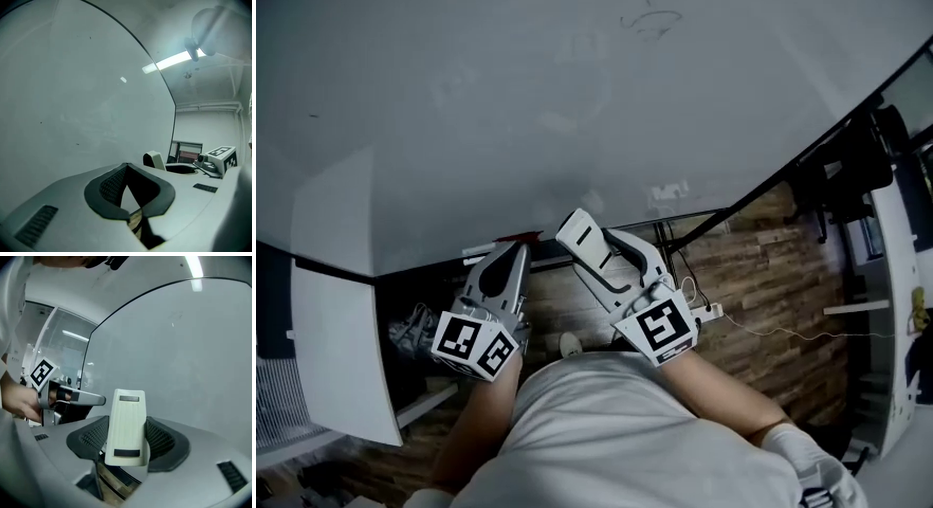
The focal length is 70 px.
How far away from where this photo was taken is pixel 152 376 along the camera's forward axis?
0.20 m

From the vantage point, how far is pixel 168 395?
0.553 feet

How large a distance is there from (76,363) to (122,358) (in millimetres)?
1255

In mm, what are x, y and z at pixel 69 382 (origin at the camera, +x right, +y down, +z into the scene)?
(-162, 1, 185)

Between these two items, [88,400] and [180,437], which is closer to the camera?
[180,437]

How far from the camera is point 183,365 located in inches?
5.92

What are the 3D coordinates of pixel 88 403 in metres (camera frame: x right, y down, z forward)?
(-0.080, 0.046, 0.148)

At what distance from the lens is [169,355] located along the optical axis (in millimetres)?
175

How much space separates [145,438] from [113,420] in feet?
0.16

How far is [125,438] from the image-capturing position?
0.08m

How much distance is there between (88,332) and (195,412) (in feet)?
5.82

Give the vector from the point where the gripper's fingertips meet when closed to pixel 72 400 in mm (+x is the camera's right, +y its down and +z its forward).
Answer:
(-106, -16, 25)

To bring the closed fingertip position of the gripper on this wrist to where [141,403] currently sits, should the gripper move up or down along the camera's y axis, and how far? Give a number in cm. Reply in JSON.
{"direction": "up", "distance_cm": 2.3}

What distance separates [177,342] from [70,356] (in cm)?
147.2

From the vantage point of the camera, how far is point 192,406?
0.418 feet

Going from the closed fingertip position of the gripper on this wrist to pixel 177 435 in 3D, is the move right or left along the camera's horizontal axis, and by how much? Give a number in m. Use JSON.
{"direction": "right", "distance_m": 0.041}

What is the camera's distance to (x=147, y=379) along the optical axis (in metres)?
0.21

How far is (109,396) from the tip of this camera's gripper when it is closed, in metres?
0.23

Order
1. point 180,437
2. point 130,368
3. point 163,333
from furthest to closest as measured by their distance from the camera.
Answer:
point 130,368
point 163,333
point 180,437

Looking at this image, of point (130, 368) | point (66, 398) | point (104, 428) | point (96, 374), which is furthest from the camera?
point (96, 374)

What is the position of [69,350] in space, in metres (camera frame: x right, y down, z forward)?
(-0.971, -0.541, 1.060)

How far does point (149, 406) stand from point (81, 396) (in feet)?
0.56

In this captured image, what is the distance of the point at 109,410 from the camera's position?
31.9 centimetres

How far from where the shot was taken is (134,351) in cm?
25.9

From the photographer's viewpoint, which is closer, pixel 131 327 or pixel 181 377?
pixel 181 377

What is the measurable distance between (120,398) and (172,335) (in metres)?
0.22

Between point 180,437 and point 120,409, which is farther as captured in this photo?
point 120,409
